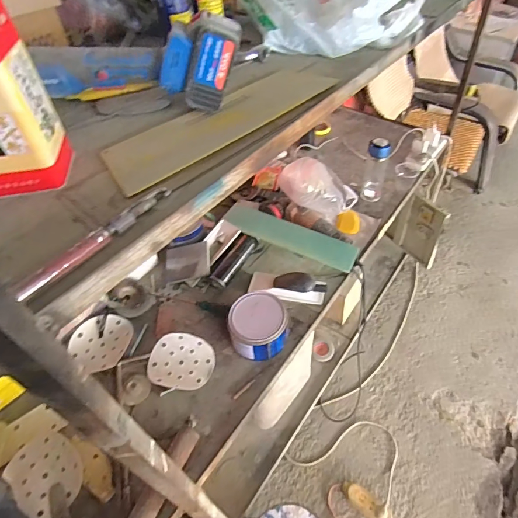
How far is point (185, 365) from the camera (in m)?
0.828
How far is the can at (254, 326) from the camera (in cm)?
85.5
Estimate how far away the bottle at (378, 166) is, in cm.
116.2
